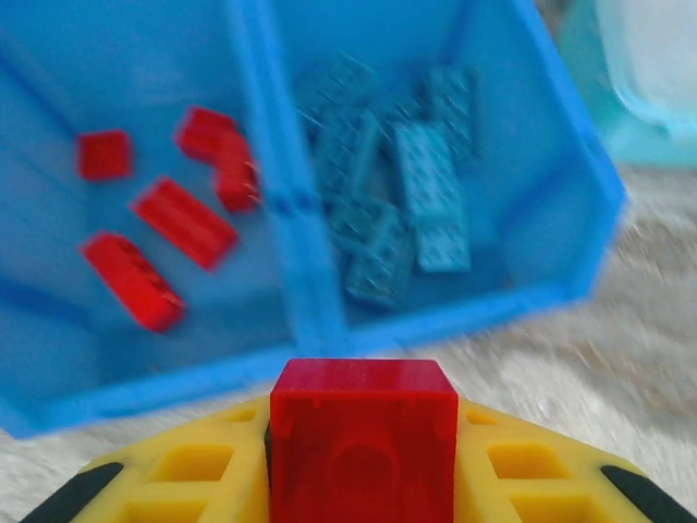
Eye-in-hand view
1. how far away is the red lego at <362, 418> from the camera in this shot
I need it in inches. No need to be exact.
3 inches.
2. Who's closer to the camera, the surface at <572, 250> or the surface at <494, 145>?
The surface at <572, 250>.
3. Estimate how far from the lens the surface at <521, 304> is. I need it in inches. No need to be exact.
9 inches.
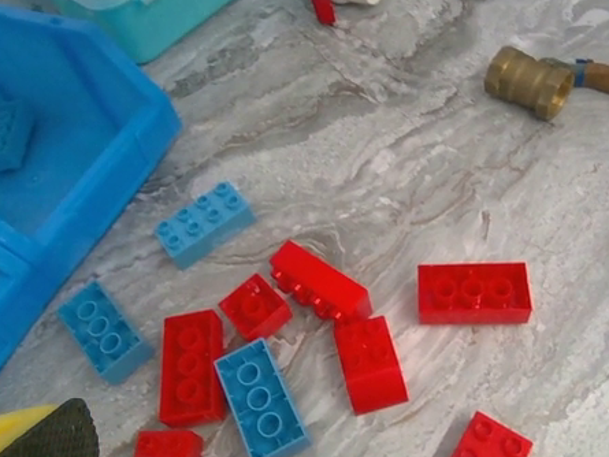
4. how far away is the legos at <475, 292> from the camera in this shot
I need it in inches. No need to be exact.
12 inches.
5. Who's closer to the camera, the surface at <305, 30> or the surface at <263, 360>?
The surface at <263, 360>.
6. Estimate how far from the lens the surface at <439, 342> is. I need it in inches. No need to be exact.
12 inches.
